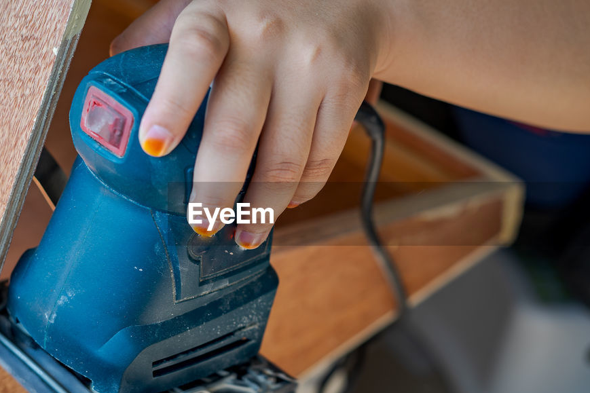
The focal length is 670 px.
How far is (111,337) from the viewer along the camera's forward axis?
1.21 feet

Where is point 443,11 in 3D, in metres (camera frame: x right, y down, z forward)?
(0.10, -0.12, 0.44)

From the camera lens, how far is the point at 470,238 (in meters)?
0.83

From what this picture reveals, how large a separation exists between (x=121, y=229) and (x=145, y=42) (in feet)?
0.40

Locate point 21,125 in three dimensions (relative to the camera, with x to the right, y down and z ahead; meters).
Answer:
(-0.15, -0.04, 0.38)

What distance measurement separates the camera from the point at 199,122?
0.33 meters

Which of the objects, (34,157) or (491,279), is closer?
(34,157)

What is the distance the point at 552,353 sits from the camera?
40.4 inches

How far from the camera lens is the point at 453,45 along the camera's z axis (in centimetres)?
45

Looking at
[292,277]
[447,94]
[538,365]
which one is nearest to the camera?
[447,94]

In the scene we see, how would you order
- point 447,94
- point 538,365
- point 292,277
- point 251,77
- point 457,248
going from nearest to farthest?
point 251,77 → point 447,94 → point 292,277 → point 457,248 → point 538,365

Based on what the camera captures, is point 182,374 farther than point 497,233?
No

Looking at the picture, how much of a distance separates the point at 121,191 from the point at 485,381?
0.93 meters

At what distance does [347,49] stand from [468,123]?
717mm

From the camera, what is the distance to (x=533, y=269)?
3.42 ft

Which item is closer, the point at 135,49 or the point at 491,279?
the point at 135,49

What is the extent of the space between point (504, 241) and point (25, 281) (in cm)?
67

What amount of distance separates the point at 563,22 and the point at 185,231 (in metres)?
0.32

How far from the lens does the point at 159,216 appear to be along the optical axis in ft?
1.17

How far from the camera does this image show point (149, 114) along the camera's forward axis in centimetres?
31

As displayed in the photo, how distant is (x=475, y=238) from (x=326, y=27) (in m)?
0.54

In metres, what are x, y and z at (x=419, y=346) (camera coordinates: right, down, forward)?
(0.23, 0.28, 1.25)

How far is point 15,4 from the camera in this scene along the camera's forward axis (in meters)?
0.38
